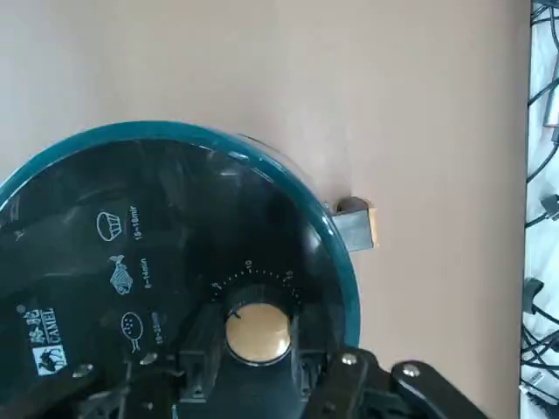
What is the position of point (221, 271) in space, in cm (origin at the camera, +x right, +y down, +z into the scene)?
(-3.1, 2.9, 17.0)

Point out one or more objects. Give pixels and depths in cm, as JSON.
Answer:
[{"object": "knob", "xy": [257, 330], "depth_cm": 15.4}]

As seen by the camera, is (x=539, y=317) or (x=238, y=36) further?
(x=539, y=317)

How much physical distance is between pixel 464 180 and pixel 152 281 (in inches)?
15.62

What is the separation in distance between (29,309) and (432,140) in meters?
0.424

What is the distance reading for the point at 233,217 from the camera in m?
0.167

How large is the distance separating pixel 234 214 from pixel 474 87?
385 mm

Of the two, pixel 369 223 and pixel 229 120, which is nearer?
pixel 369 223

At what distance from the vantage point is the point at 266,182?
0.543 feet

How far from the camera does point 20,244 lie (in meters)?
0.168

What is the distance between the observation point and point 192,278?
0.560ft

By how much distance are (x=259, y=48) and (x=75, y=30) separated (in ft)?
0.725

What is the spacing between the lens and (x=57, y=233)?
0.549ft

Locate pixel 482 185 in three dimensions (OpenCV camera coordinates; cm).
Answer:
(25.4, -3.5, 42.5)

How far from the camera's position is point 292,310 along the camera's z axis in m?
0.160

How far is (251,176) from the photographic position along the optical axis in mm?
165

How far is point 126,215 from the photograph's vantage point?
0.546ft

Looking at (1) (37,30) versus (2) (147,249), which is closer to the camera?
(2) (147,249)
